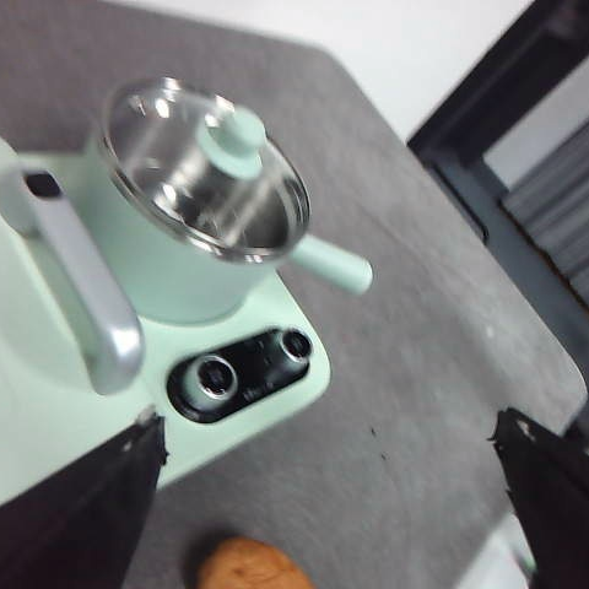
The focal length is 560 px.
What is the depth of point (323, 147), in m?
0.817
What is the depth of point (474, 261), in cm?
91.3
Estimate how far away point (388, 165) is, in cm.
92.7
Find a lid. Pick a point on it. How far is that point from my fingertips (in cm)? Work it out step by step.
Where the fingertips would meet: at (336, 428), depth ≈ 12.3 cm
Lid: at (204, 150), depth ≈ 36.3 cm
Forward = object depth - fingertip depth = 36.3 - 12.3 = 24.0 cm
Right of the fingertips ≈ -8.4 cm
Down from the fingertips ≈ -12.4 cm
Straight-line distance = sqrt(forward^2 + right^2 + down^2) = sqrt(24.0^2 + (-8.4)^2 + (-12.4)^2) = 28.3 cm
